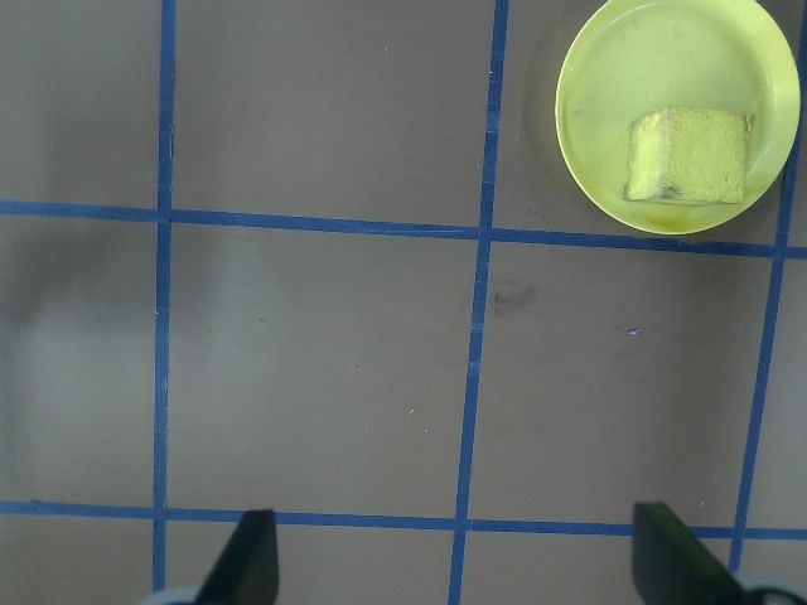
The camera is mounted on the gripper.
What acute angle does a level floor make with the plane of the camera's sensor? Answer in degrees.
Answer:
8
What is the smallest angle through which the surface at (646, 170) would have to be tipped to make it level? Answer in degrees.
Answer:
83
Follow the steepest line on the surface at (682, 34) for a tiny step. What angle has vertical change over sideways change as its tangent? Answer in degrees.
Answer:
1
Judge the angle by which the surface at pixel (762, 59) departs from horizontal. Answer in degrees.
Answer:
38
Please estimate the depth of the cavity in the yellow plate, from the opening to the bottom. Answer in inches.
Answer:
0.6
